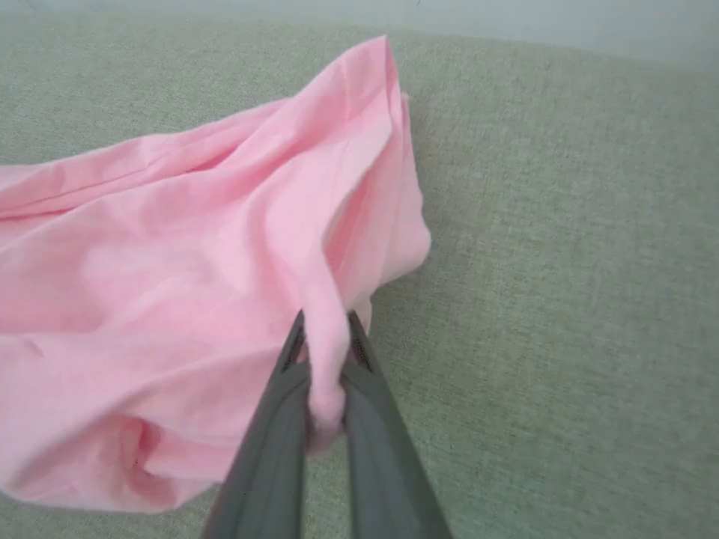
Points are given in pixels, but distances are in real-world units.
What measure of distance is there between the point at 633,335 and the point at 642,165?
7.3cm

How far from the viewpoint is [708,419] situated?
0.402 ft

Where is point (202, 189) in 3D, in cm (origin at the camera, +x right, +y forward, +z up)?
(-6.4, 14.5, 3.3)

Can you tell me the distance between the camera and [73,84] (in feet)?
0.71

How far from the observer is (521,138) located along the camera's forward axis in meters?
0.17

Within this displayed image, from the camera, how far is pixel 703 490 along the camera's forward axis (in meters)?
0.12

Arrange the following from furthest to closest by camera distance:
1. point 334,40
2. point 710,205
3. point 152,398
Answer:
point 334,40, point 710,205, point 152,398

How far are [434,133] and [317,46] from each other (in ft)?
0.32

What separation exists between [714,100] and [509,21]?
18.5 centimetres

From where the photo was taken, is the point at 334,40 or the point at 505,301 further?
the point at 334,40

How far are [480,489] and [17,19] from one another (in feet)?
1.49

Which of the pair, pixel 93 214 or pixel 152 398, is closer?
pixel 152 398

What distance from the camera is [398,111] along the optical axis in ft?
0.50

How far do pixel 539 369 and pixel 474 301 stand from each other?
0.03 m

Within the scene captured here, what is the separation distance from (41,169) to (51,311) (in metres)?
0.07

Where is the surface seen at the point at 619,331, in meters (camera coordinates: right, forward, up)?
(0.090, 0.134, -0.021)

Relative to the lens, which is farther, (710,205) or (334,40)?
(334,40)

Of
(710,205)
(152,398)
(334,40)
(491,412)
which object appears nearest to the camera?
(152,398)

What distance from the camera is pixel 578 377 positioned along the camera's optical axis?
0.424ft

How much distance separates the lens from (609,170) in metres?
0.16

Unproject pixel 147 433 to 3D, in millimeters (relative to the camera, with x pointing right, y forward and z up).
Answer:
(-65, 107, -50)

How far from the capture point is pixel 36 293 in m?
0.13

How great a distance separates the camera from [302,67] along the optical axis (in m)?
0.20
